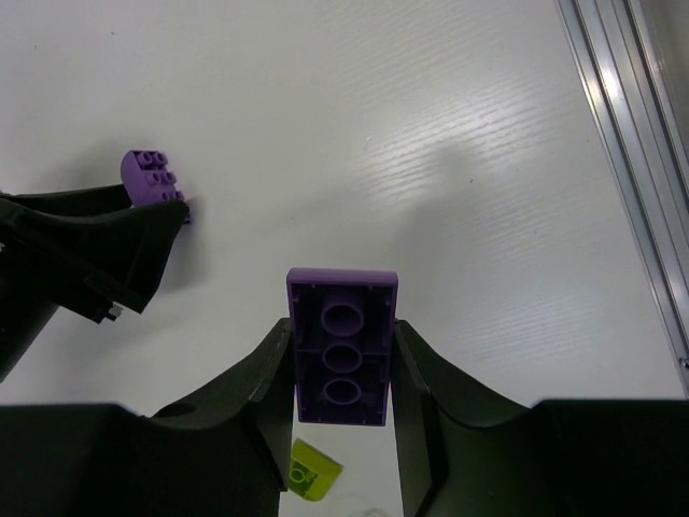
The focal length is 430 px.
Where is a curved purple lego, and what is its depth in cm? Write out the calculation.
Location: (152, 178)
Endpoints: (125, 188), (168, 170)
Size in pixels = sqrt((168 - 125)^2 + (188 - 170)^2) = 47 px
Real size: about 3.4 cm
Distance from the camera = focal length * real size / size in pixels = 430 * 3.4 / 47 = 31.1 cm
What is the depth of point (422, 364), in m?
0.098
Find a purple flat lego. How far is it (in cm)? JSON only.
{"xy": [342, 345], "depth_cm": 12.8}
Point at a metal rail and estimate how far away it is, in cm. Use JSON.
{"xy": [624, 162], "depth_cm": 27.0}
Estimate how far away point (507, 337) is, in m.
0.307
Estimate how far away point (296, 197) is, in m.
0.318
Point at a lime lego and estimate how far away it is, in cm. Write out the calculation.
Location: (313, 472)
Endpoints: (295, 492), (320, 452)
Size in pixels = sqrt((320 - 295)^2 + (492 - 452)^2) = 47 px
Real size: about 4.0 cm
Distance from the camera = focal length * real size / size in pixels = 430 * 4.0 / 47 = 36.6 cm
